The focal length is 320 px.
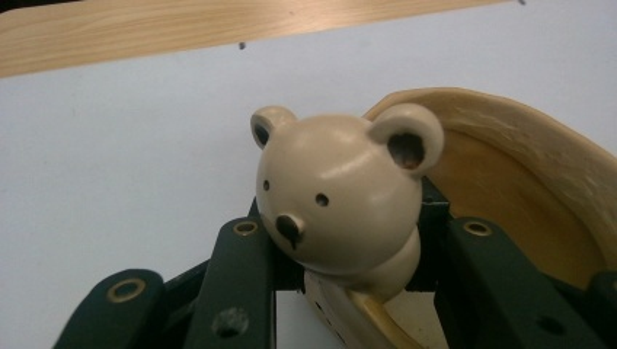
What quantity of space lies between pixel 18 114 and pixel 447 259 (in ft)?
0.773

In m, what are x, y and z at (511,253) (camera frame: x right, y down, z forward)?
(0.042, 0.017, 0.066)

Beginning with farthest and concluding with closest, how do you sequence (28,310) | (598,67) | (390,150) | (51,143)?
(598,67), (51,143), (28,310), (390,150)

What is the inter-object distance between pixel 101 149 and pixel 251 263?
150 mm

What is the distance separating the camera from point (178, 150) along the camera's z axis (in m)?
0.171

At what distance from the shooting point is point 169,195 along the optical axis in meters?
0.159

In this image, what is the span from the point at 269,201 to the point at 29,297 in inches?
5.51

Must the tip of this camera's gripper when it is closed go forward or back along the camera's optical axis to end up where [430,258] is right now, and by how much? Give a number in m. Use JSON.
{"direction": "back", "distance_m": 0.029}

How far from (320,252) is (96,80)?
19.9cm

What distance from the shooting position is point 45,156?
0.556 ft

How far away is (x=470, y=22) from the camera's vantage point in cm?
21.7

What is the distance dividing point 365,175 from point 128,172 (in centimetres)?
14.7

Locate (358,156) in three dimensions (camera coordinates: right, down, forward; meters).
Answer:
(0.010, -0.004, 0.065)

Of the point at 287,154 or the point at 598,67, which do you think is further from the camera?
the point at 598,67

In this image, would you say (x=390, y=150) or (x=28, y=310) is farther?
(x=28, y=310)

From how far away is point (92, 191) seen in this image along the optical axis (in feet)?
0.525

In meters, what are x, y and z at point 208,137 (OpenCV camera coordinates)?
(-0.055, -0.021, 0.174)

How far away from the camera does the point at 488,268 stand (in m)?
0.061

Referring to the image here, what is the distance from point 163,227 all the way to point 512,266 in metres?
0.142

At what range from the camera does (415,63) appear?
0.655ft

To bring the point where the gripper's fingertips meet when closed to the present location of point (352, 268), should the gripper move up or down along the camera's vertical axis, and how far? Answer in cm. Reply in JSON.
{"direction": "down", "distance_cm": 1.8}

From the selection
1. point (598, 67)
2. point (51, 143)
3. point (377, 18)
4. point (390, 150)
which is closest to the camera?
point (390, 150)

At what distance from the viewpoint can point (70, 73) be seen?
19.7cm

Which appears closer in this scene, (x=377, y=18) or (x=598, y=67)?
(x=598, y=67)

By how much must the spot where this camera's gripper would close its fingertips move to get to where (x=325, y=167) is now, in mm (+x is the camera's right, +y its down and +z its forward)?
(-6, -3, -47)

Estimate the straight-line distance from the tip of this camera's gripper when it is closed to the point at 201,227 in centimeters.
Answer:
7.7

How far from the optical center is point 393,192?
65 millimetres
